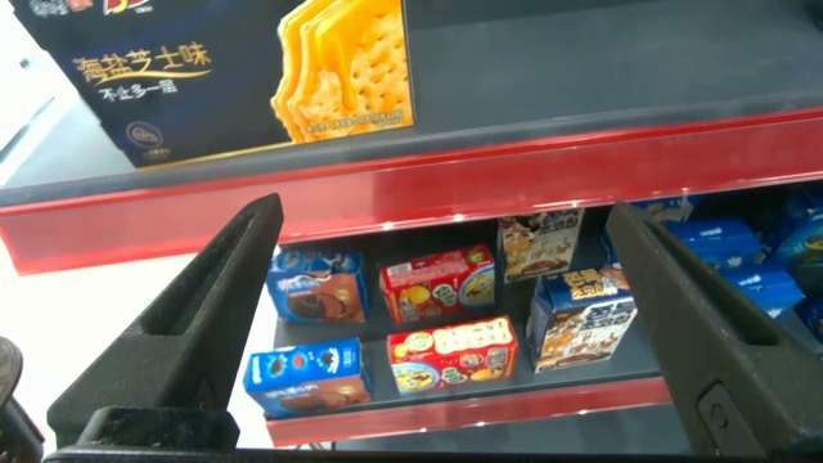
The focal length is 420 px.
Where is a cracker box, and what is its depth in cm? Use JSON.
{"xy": [450, 355], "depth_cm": 46.4}
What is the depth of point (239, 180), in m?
0.23
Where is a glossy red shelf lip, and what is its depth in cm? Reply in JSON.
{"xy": [589, 169], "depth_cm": 23.0}
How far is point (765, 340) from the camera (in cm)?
8.1
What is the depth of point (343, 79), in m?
0.21
